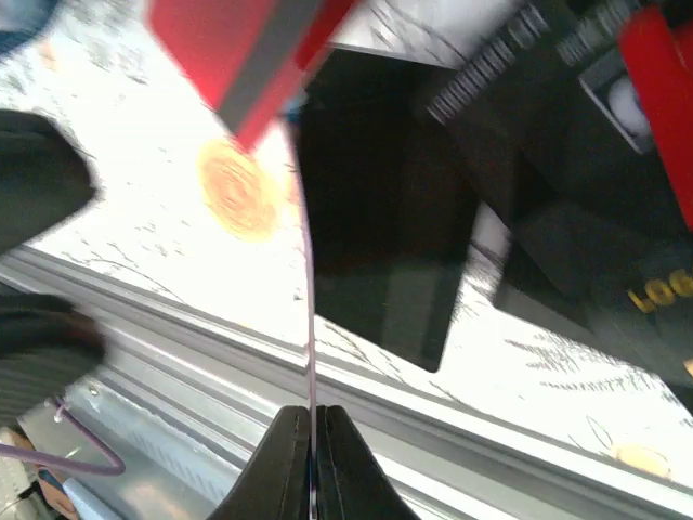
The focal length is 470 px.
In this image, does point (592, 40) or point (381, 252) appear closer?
point (592, 40)

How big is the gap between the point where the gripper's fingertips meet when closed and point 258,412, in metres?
0.131

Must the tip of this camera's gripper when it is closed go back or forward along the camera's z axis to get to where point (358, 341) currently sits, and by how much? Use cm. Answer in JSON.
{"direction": "forward", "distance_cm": 5.8}

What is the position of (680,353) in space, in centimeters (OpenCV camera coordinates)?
(6.7, 1.9, 9.8)

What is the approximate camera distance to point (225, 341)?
0.204 meters

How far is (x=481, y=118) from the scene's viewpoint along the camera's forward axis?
98mm

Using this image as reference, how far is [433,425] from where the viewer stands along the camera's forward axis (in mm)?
152

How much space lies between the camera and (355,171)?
0.401 ft

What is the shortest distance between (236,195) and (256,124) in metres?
0.034

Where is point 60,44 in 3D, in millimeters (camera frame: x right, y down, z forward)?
(-112, -84, 172)

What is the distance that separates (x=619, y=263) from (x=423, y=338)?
56 mm

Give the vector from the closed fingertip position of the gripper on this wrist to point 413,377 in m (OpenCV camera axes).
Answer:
(0.026, 0.002, 0.052)

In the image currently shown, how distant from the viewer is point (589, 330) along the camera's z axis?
107 millimetres

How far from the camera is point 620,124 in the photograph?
0.085 meters

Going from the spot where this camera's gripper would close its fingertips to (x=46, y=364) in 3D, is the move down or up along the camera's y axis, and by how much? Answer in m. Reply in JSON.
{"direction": "up", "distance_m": 0.024}

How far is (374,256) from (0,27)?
0.168 metres

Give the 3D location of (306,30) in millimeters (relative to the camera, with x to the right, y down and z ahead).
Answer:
(-9, -52, 106)

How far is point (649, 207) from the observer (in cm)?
8.9

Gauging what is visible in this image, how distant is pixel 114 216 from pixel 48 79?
63 millimetres

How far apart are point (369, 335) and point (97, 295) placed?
0.196 m

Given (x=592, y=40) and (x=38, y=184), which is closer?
(x=38, y=184)

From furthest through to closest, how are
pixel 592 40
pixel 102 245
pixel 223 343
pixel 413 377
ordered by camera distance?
pixel 102 245 → pixel 223 343 → pixel 413 377 → pixel 592 40

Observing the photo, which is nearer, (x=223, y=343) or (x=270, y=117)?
(x=270, y=117)

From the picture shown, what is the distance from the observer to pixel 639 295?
97mm

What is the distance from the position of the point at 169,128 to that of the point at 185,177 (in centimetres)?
1.8

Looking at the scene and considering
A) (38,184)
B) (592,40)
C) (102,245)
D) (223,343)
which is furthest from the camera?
(102,245)

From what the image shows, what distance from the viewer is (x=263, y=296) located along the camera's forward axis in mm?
172
